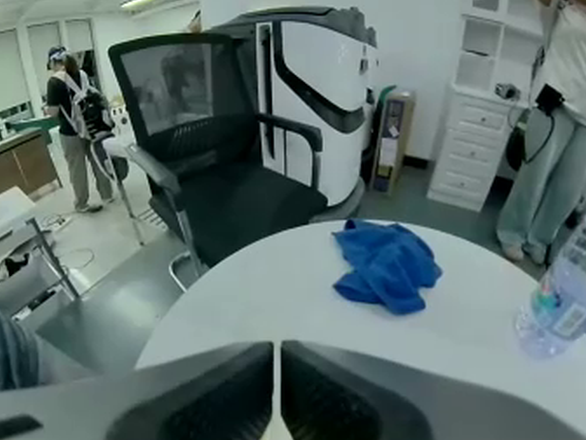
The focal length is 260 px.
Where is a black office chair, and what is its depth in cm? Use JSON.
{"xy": [215, 145], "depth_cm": 98.3}
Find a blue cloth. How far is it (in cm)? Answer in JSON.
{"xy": [388, 264], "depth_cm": 26.2}
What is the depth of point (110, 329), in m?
0.989
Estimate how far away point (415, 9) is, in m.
1.515
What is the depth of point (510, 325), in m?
0.220
